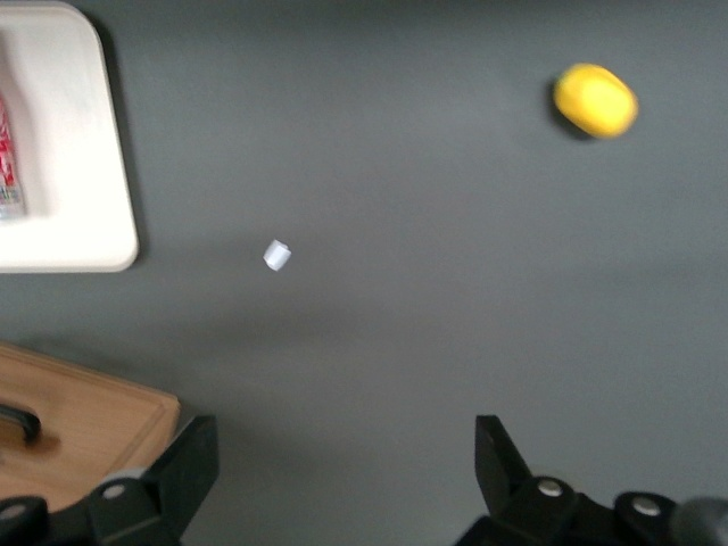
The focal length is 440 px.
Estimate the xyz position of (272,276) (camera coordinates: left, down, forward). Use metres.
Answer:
(0.113, 0.004, 0.512)

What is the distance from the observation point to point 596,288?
1.705 ft

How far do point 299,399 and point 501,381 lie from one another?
258 millimetres

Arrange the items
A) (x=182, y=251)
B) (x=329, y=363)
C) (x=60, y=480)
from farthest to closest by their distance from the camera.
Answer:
(x=329, y=363) → (x=182, y=251) → (x=60, y=480)

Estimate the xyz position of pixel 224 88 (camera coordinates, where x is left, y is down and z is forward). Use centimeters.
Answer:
(15.0, -19.2, 45.2)

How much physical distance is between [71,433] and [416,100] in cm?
49.5

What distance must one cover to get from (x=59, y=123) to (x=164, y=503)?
49.8cm

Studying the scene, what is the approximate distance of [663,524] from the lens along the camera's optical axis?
8.3cm

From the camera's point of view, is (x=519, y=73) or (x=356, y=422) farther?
(x=356, y=422)

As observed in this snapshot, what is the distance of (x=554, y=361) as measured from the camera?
54.9 cm

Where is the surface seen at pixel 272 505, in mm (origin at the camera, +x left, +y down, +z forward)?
(137, 327, 614)

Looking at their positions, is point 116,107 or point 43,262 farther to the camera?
point 43,262

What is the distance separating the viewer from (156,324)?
53.0 cm

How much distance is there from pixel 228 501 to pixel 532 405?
43.9 centimetres

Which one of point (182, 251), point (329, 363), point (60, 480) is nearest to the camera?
point (60, 480)

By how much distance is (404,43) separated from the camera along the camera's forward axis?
440 millimetres

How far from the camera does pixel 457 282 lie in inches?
20.33

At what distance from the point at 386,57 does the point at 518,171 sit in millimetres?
184

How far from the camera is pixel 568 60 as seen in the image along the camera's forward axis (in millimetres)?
445

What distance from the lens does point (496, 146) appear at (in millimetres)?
470

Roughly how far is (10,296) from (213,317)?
0.24 meters

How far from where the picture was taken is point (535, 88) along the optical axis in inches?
17.82

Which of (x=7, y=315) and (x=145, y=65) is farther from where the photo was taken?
(x=7, y=315)
